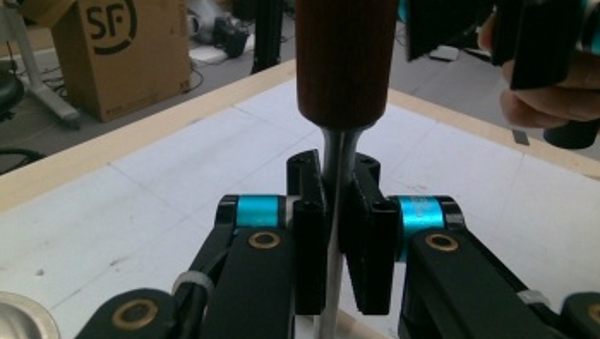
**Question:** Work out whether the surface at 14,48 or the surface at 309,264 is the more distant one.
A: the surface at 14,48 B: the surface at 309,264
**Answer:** A: the surface at 14,48

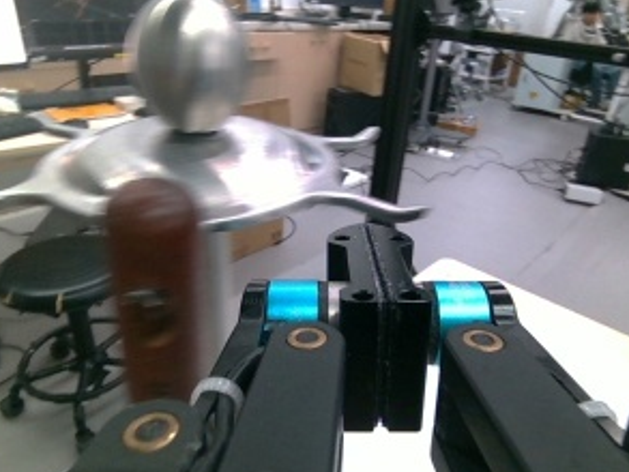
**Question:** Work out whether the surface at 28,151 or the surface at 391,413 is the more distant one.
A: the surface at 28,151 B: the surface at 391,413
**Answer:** A: the surface at 28,151

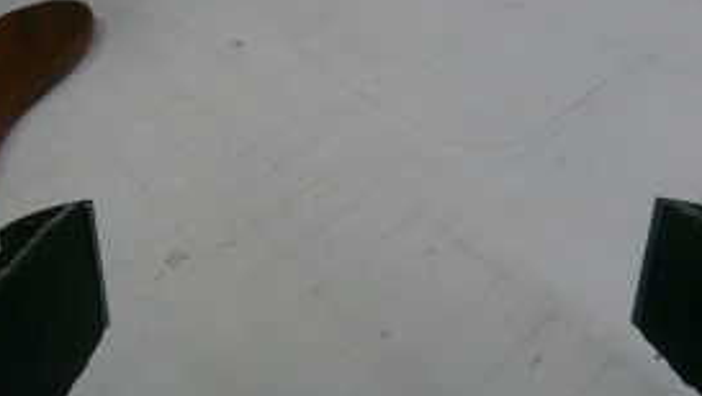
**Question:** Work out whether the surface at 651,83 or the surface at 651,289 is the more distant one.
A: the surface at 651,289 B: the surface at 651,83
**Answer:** B: the surface at 651,83

